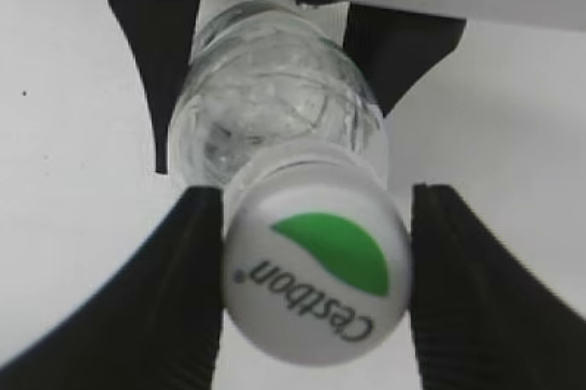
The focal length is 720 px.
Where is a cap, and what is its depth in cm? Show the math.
Pixel: (318, 258)
Opposite edges: (317, 162), (317, 364)
Span in pixels = 364 − 162 = 202 px
True span ≈ 3.2 cm
Distance = focal length × true span / span in pixels = 720 × 3.2 / 202 = 11.4 cm
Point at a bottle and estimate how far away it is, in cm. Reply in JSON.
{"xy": [276, 125], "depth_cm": 17.7}
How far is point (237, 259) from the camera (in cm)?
11.4
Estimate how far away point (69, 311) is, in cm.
28.7
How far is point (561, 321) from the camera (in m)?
0.080
